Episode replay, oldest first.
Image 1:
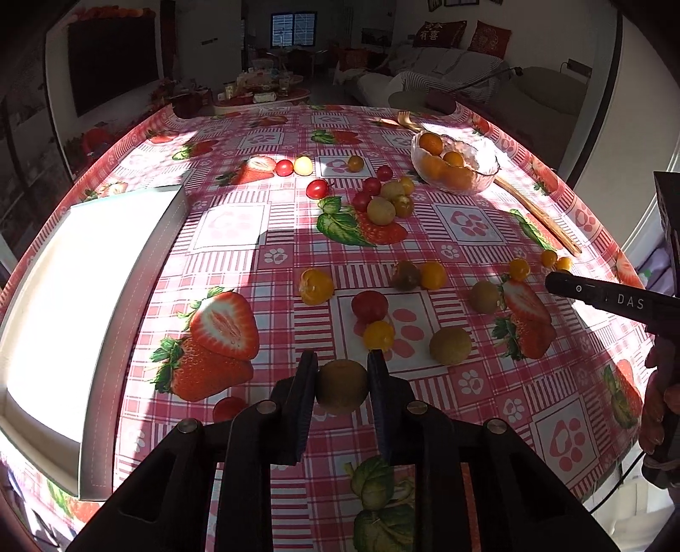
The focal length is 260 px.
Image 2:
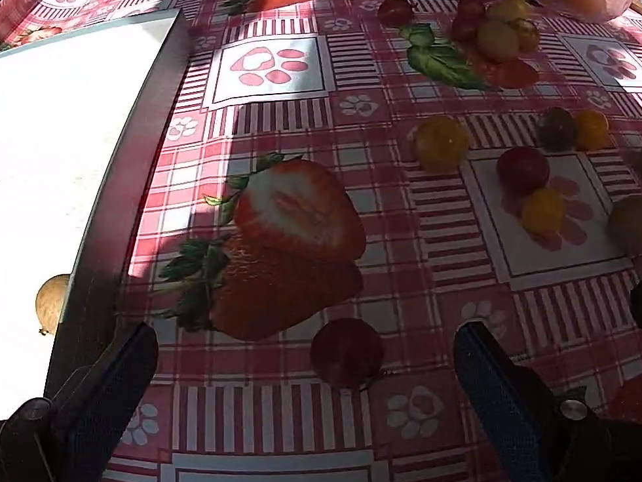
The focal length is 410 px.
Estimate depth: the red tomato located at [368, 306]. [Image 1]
16.4 centimeters
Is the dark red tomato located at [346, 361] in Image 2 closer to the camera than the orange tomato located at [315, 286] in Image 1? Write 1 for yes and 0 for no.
1
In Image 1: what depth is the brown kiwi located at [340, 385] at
10.1 centimeters
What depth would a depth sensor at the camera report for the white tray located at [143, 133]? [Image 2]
17.6 centimeters
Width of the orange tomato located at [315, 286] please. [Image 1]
2.3 centimeters
